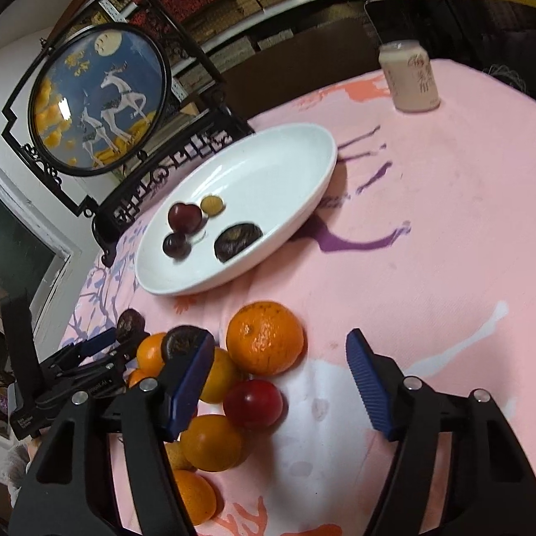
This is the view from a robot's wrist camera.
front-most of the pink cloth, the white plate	the pink cloth
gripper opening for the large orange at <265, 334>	4.3 centimeters
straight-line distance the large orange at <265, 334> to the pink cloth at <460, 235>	13.5 centimeters
